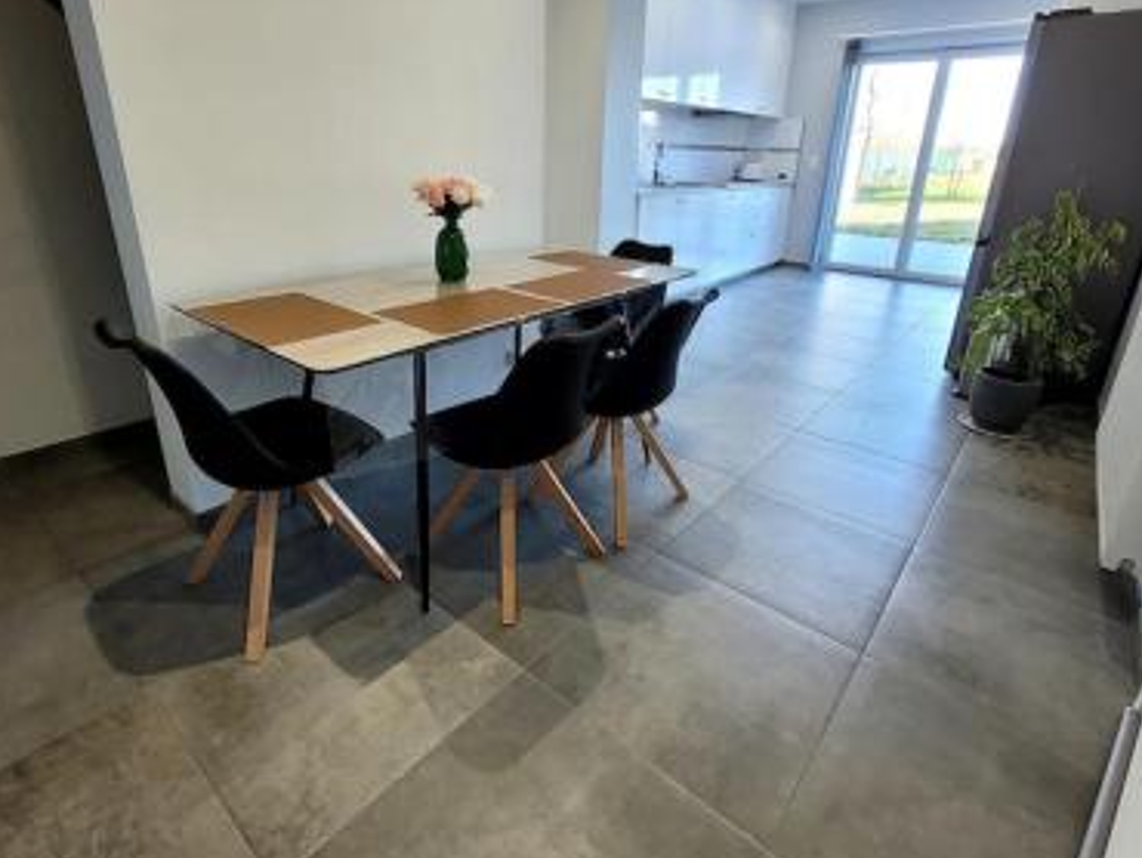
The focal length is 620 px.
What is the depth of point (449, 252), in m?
2.262
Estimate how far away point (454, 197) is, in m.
2.113
